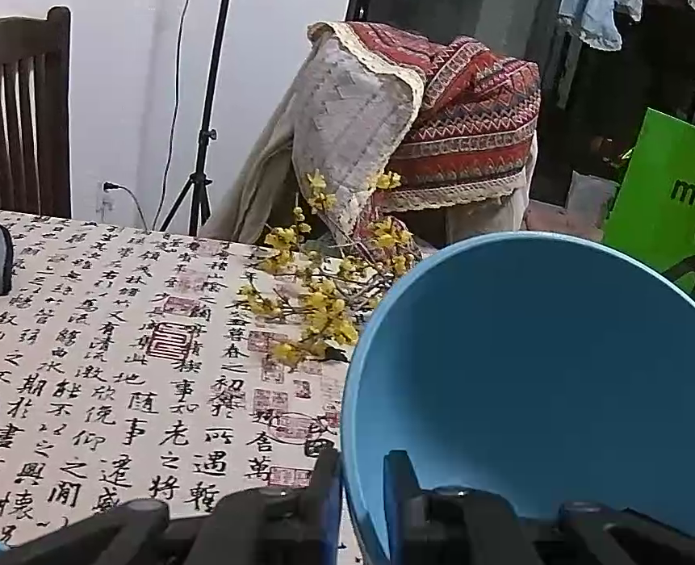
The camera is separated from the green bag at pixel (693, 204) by 58 centimetres.
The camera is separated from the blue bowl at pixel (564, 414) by 21 centimetres.
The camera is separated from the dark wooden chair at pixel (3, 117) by 85 centimetres.
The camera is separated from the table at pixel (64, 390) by 41 centimetres.
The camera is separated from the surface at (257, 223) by 129 centimetres.
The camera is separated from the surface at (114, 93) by 151 centimetres.
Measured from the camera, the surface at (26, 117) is 93 centimetres away.
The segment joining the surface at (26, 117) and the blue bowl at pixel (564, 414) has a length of 102 centimetres.
